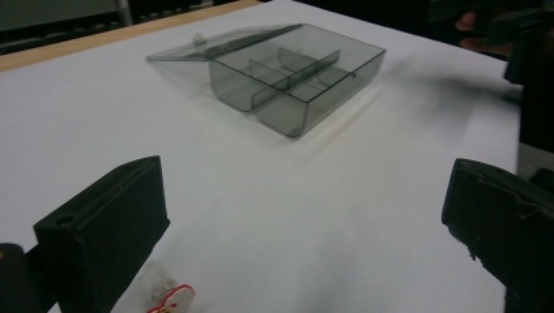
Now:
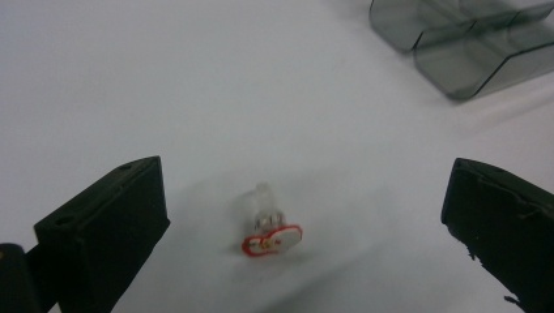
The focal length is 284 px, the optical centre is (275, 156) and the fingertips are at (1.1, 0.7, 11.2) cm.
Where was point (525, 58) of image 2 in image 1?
[332, 91]
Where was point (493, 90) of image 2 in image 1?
[317, 121]
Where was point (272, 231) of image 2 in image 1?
[165, 298]
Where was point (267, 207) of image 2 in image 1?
[158, 280]
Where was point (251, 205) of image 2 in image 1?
[145, 284]
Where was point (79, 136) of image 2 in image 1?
out of view
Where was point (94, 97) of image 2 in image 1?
out of view
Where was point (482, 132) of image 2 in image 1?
[318, 154]
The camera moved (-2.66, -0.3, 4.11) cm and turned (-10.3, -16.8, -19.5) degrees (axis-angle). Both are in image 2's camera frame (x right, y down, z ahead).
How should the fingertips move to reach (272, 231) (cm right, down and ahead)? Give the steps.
Match in image 1: (165, 298)
Lens distortion: small
Corrected for the turn = (165, 298) rotated by (10.3, 16.8, 19.5) degrees = (229, 206)
Parallax in x = 229 - 272 = -43 px
Pixels from centre = 229 - 275 = -46 px
Depth = (focal length × move right - pixels from centre × move ahead) / parallax = (284 × (-2.66) - (-46) × 4.11) / (-43) = (-755.44 - (-189.06)) / (-43) = -566.38 / (-43) = 13.2 cm
Right of the camera = (x - centre x) × depth / focal length = (272 - 275) × 13.2 / 284 = -0.1 cm
Down from the camera = (y - centre y) × depth / focal length = (231 - 156) × 13.2 / 284 = 3.5 cm
From the fingertips = (right, down, depth) - fingertips = (-0.1, 3.5, 13.2) - (1.1, 0.7, 11.2) = (-1.2, 2.8, 2.0) cm
Between the fingers? no
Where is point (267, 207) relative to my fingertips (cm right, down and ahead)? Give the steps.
Match in image 1: (158, 280)
Lens distortion: small
Corrected for the turn = (158, 280) rotated by (10.3, 16.8, 19.5) degrees = (228, 190)
Parallax in x = 228 - 267 = -39 px
Pixels from centre = 228 - 275 = -47 px
Depth = (focal length × move right - pixels from centre × move ahead) / parallax = (284 × (-2.66) - (-47) × 4.11) / (-39) = (-755.44 - (-193.17)) / (-39) = -562.27 / (-39) = 14.4 cm
Right of the camera = (x - centre x) × depth / focal length = (267 - 275) × 14.4 / 284 = -0.4 cm
Down from the camera = (y - centre y) × depth / focal length = (207 - 156) × 14.4 / 284 = 2.6 cm
From the fingertips = (right, down, depth) - fingertips = (-0.4, 2.6, 14.4) - (1.1, 0.7, 11.2) = (-1.5, 1.9, 3.2) cm
Between the fingers? no
